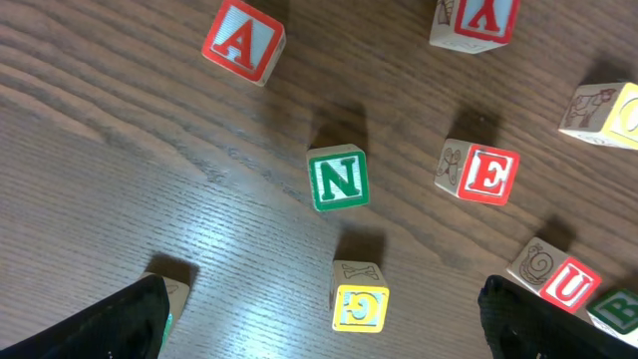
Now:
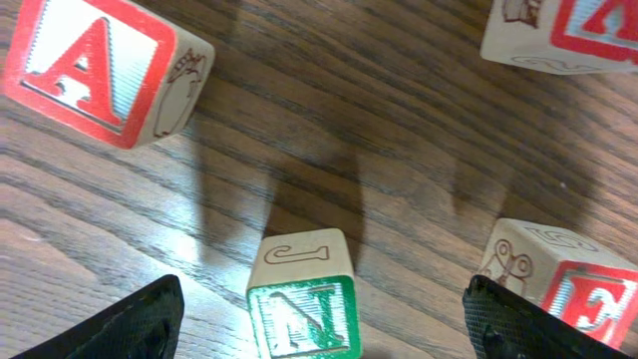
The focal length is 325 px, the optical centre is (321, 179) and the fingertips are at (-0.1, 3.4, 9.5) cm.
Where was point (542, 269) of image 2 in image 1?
[464, 153]
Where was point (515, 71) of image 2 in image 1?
[449, 51]
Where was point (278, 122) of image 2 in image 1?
[318, 80]
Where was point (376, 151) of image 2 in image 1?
[373, 97]
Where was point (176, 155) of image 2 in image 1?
[260, 99]
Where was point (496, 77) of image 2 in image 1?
[439, 55]
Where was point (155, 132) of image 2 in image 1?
[263, 77]
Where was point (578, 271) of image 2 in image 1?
[482, 151]
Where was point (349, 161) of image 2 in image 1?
[358, 104]
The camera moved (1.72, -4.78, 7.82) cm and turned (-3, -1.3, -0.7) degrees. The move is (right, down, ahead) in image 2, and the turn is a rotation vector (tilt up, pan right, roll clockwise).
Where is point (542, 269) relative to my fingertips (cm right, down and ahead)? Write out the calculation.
Match in image 1: (464, 153)
Lens distortion: small
Without the rotation = (464, 153) rotated by (3, 1.3, 0.7) degrees = (474, 137)
Shift in y = 137 − 269 = -132 px
Pixels from centre = 137 − 179 = -42 px
Depth = (focal length × move down − pixels from centre × move ahead) / shift = (325 × (-4.78) − (-42) × 7.82) / (-132) = (-1553.5 − (-328.44)) / (-132) = -1225.06 / (-132) = 9.3 cm
Right of the camera = (x − centre x) × depth / focal length = (542 − 321) × 9.3 / 325 = 6.3 cm
Down from the camera = (y − centre y) × depth / focal length = (269 − 179) × 9.3 / 325 = 2.6 cm
From the fingertips = (right, down, depth) − fingertips = (6.3, 2.6, 9.3) − (-0.1, 3.4, 9.5) = (6.4, -0.8, -0.2) cm
Would the fingertips close on that exact spot? no
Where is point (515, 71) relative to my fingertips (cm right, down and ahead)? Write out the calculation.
Match in image 1: (449, 51)
Lens distortion: small
Without the rotation = (449, 51) rotated by (3, 1.3, 0.7) degrees = (462, 31)
Shift in x = 462 − 515 = -53 px
Pixels from centre = 462 − 321 = 141 px
Depth = (focal length × move right − pixels from centre × move ahead) / shift = (325 × 1.72 − 141 × 7.82) / (-53) = (559 − 1102.62) / (-53) = -543.62 / (-53) = 10.3 cm
Right of the camera = (x − centre x) × depth / focal length = (515 − 321) × 10.3 / 325 = 6.1 cm
Down from the camera = (y − centre y) × depth / focal length = (71 − 179) × 10.3 / 325 = -3.4 cm
From the fingertips = (right, down, depth) − fingertips = (6.1, -3.4, 10.3) − (-0.1, 3.4, 9.5) = (6.2, -6.8, 0.8) cm
Would the fingertips close on that exact spot? no
